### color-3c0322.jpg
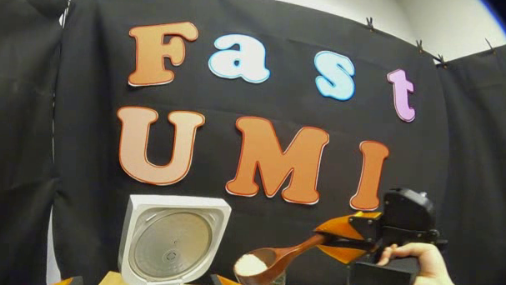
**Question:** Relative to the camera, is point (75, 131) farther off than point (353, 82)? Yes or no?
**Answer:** no

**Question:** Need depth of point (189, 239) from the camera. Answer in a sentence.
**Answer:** The camera is 48.1 cm from point (189, 239).

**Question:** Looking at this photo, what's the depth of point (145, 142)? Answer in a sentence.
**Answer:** Its depth is about 85.1 cm.

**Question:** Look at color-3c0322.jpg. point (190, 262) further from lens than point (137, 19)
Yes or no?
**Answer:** no

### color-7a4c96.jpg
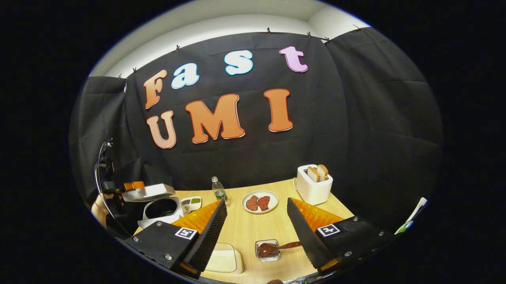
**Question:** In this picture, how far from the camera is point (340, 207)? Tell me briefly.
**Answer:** Roughly 41.6 cm from the viewpoint.

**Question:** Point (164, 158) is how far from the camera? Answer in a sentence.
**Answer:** The depth is 82.3 cm.

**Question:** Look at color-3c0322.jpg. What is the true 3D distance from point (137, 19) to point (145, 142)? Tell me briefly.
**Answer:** Looks like 57.5 cm.

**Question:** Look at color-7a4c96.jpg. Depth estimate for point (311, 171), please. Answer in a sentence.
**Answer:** That's 52.3 cm.

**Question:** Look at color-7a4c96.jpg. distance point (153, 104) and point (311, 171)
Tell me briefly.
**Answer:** Around 116.6 cm, point to point.

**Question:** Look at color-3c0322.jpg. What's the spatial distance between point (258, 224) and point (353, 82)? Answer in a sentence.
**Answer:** I get 73.5 cm.

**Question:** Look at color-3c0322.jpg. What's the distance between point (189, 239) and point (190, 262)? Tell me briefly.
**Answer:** 6.6 cm or so.

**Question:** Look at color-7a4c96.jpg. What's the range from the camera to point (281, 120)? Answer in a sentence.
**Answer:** I'd say 78.3 cm.

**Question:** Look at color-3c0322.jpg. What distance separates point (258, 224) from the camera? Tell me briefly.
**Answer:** Looks like 89.6 cm.

